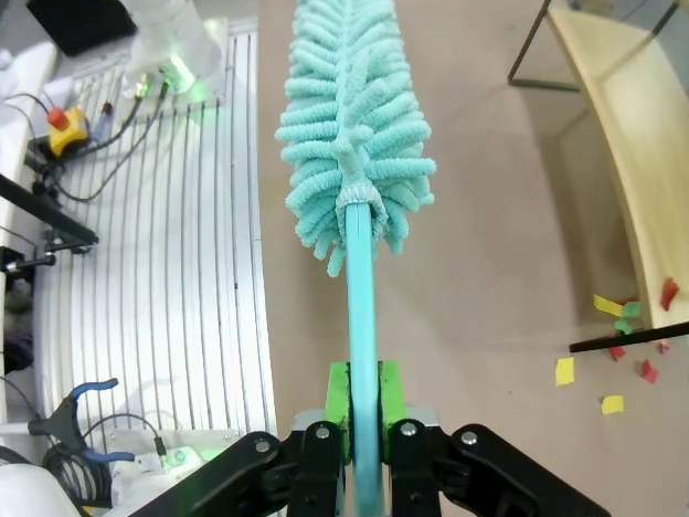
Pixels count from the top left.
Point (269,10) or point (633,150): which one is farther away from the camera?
point (269,10)
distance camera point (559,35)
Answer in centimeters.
about 37.3 cm
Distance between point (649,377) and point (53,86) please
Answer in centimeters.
about 139.2 cm
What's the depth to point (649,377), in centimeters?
about 41.9 cm
